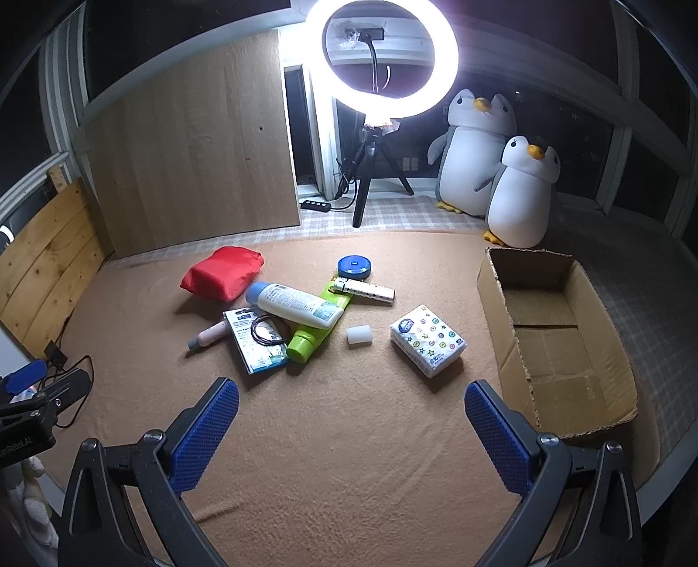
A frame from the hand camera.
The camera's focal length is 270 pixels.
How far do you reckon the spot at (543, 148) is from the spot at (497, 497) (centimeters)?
47.2cm.

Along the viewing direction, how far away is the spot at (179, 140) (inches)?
15.4in.

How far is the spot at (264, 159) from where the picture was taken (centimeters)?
43.8cm.

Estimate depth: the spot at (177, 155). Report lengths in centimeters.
41.2cm.

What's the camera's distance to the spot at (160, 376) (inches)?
11.8in.

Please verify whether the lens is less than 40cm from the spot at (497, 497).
Yes.

